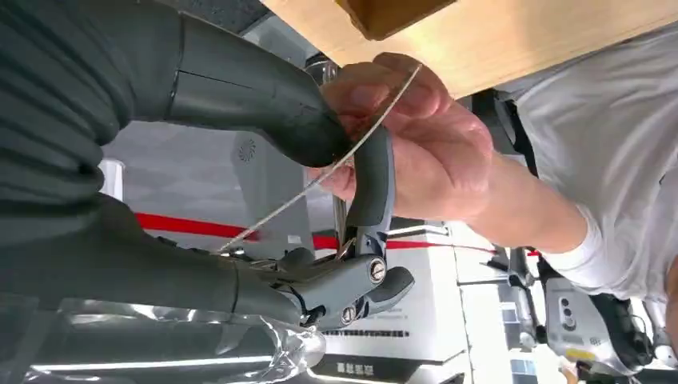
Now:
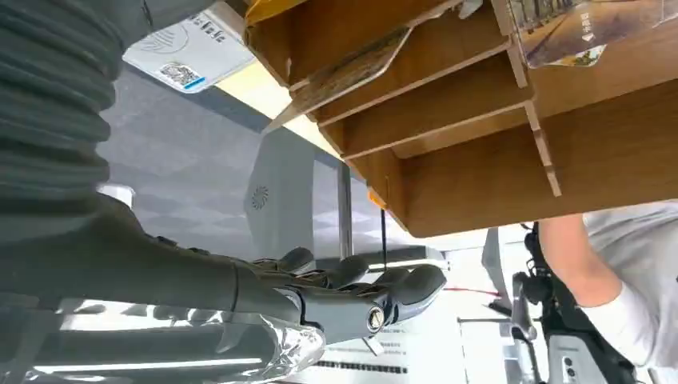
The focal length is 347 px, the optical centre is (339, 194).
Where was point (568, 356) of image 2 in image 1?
[565, 297]
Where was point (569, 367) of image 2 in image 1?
[566, 307]
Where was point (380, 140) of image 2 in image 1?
out of view
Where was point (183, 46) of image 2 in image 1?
out of view
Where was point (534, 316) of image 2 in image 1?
[531, 263]
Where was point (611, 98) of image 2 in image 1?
out of view
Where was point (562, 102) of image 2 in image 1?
out of view
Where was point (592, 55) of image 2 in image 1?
out of view
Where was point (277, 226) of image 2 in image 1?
[265, 178]
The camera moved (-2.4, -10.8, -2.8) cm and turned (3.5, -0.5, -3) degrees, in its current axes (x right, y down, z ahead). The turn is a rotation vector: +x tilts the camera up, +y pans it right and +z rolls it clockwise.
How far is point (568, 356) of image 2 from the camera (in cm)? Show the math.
In image 1: (565, 297)
Lens distortion: small
Without the rotation = (565, 297) rotated by (-3.5, 0.5, 3) degrees = (568, 333)
Shift in y = 333 − 356 = -23 px
Pixels from centre = 333 − 194 = 139 px
Depth = (focal length × move down − pixels from centre × move ahead) ÷ shift = (347 × (-10.8) − 139 × (-2.8)) ÷ (-23) = (-3747.6 − (-389.2)) ÷ (-23) = -3358.4 ÷ (-23) = 146.0 cm
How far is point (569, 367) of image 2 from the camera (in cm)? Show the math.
In image 1: (566, 307)
Lens distortion: small
Without the rotation = (566, 307) rotated by (-3.5, 0.5, 3) degrees = (569, 344)
Shift in y = 344 − 367 = -23 px
Pixels from centre = 344 − 194 = 150 px
Depth = (focal length × move down − pixels from centre × move ahead) ÷ shift = (347 × (-10.8) − 150 × (-2.8)) ÷ (-23) = (-3747.6 − (-420)) ÷ (-23) = -3327.6 ÷ (-23) = 144.7 cm
